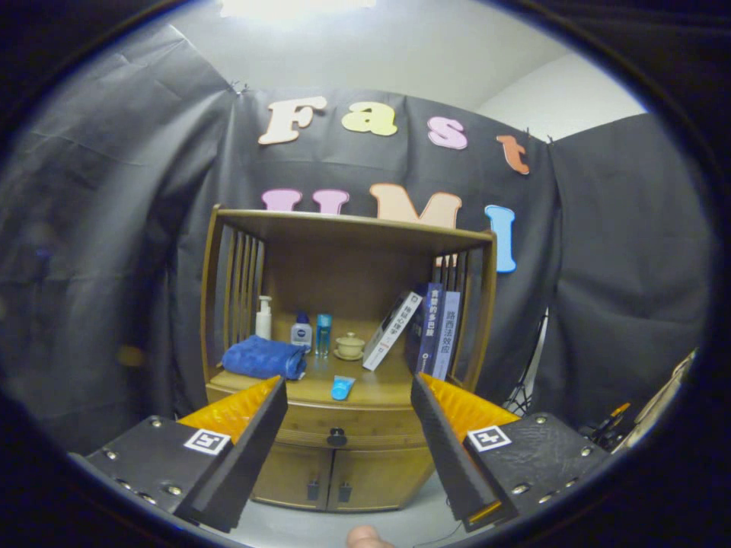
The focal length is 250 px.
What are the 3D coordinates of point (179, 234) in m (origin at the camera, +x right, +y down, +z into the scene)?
(-0.675, -0.178, 0.718)

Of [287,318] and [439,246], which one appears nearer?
[439,246]

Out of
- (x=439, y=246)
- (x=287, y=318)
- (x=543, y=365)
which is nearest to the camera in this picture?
(x=439, y=246)

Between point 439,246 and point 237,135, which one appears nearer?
point 439,246

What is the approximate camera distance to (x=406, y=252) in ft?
2.41

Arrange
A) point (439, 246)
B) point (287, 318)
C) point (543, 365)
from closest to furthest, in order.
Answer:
point (439, 246) → point (287, 318) → point (543, 365)

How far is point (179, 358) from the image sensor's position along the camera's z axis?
0.70 meters

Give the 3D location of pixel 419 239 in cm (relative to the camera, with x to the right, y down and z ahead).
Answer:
(11.9, -8.7, 53.4)

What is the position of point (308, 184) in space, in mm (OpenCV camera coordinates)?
(-213, -390, 872)

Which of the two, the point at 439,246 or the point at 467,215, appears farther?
the point at 467,215

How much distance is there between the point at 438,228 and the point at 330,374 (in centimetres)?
45.1

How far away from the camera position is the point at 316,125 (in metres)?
0.90

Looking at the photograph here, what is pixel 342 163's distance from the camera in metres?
0.89

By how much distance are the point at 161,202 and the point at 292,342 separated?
0.70 m

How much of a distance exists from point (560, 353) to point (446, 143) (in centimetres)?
125.8

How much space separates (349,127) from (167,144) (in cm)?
75.3

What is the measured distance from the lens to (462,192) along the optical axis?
36.41 inches

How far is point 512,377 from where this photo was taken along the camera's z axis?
91.4 cm

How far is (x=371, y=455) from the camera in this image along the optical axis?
1.358 ft

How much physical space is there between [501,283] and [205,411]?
1032 mm

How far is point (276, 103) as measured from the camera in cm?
88.4

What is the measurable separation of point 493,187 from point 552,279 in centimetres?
57.3

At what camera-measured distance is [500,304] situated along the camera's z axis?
894mm
